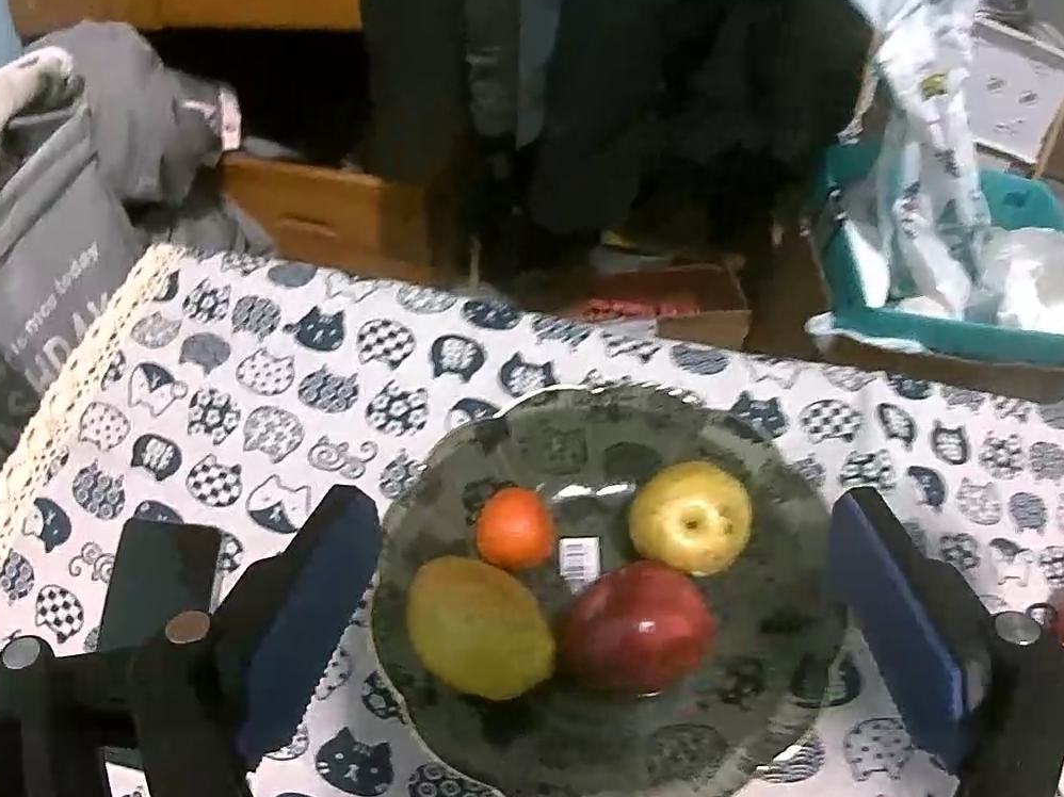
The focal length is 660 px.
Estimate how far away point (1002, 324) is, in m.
0.574
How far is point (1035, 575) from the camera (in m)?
0.358
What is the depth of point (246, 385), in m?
0.398
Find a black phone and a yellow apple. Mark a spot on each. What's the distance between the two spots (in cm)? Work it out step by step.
Black phone: pixel (162, 580), depth: about 29.8 cm
Yellow apple: pixel (691, 517), depth: about 30.5 cm
Gap in the image plane: about 30.6 cm
Depth gap = 30.5 - 29.8 = 0.7 cm
Straight-line distance = sqrt(gap in the image plane^2 + depth gap^2) = sqrt(30.6^2 + 0.7^2) = 30.6 cm
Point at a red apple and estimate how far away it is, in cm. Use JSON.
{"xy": [639, 629], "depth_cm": 27.2}
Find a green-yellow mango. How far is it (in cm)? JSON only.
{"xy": [480, 627], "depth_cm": 26.8}
